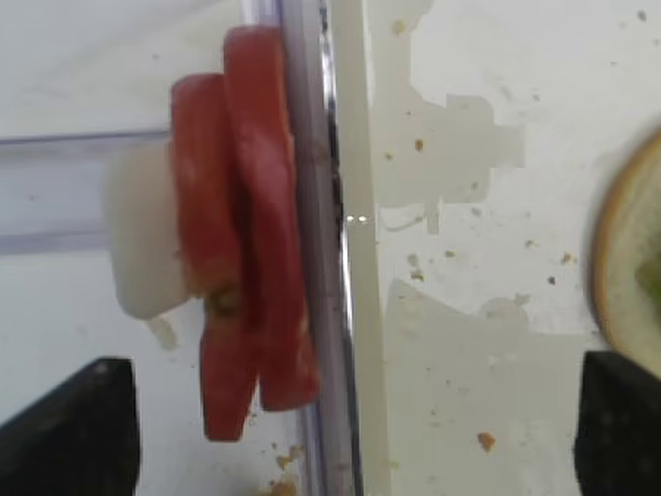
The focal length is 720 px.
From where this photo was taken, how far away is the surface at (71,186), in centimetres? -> It's about 21.5 cm away.
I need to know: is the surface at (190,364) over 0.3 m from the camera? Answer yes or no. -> no
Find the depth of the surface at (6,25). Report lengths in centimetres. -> 20.2 cm, roughly.
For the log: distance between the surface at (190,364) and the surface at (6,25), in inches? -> It's about 4.4 in.
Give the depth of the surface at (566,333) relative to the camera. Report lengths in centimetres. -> The surface at (566,333) sits about 22.0 cm away.
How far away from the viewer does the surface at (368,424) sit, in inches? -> Around 9.2 in.
